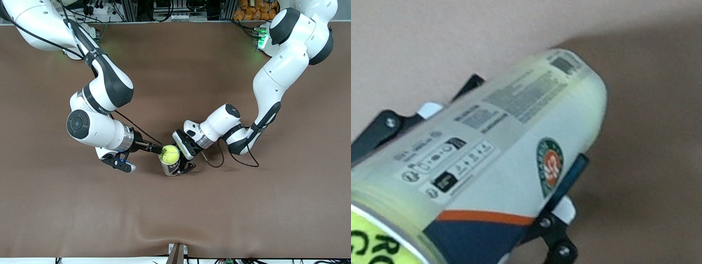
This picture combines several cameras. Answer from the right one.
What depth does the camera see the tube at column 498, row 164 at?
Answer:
Estimated at 18.4 centimetres.
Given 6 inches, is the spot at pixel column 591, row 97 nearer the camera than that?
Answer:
no
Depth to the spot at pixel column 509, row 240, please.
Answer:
Looks like 18.2 centimetres.
